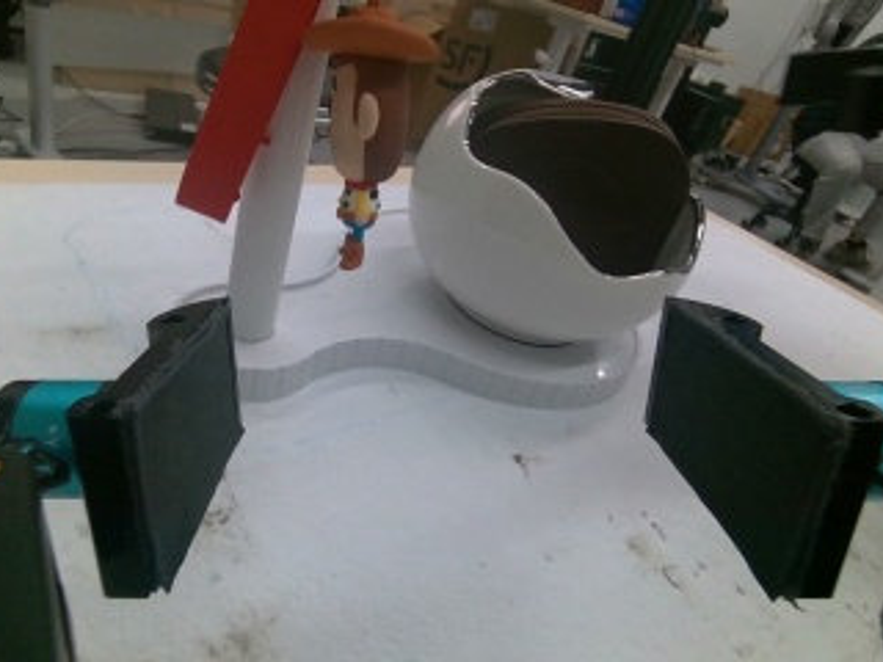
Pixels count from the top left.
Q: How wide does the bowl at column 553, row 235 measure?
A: ~0.127 m
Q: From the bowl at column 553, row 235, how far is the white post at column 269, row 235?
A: ~0.104 m
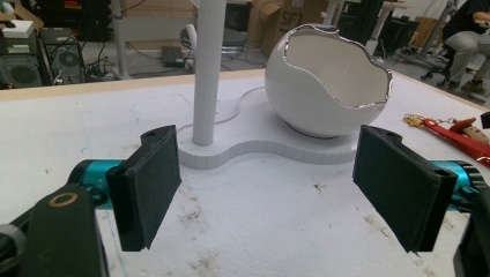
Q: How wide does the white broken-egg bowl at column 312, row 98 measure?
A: ~0.121 m
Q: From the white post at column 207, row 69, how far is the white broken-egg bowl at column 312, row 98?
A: ~0.099 m
